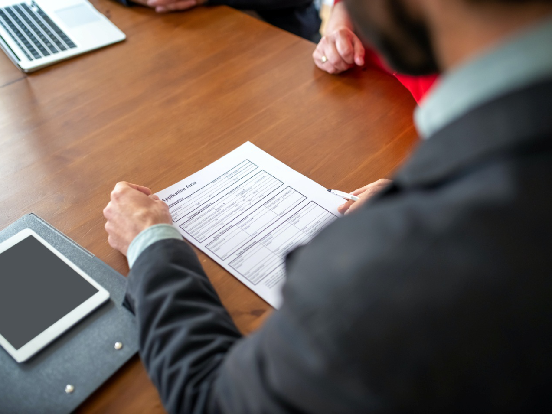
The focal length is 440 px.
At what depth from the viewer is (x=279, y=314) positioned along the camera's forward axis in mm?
420

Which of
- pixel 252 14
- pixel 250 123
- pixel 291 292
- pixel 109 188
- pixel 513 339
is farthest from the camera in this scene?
pixel 252 14

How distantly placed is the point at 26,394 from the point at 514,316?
0.60m

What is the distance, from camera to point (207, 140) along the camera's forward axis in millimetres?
1005

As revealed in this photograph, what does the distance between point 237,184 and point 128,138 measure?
30 centimetres

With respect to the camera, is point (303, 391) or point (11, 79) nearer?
point (303, 391)

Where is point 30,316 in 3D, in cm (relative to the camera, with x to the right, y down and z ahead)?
(-36, 16, 67)

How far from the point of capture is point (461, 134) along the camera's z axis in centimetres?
37

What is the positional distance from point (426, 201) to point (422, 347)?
0.11 m

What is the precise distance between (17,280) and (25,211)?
184 millimetres

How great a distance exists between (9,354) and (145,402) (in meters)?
0.21

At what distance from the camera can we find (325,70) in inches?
47.4

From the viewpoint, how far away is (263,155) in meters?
0.97

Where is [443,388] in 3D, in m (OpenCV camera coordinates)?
(0.13, 0.14, 0.35)

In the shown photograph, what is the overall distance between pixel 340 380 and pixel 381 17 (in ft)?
1.25

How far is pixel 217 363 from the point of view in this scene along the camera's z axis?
1.86ft

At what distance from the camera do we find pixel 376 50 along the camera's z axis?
1.82 ft

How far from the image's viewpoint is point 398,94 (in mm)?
1135

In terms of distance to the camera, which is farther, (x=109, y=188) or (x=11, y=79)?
(x=11, y=79)

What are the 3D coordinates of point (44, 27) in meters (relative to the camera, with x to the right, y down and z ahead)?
(-0.68, -0.53, 1.32)

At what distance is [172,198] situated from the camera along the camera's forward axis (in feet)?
2.86

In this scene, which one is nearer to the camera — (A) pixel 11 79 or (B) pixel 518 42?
(B) pixel 518 42

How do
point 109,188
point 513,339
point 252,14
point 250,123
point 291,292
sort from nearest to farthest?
point 513,339 < point 291,292 < point 109,188 < point 250,123 < point 252,14
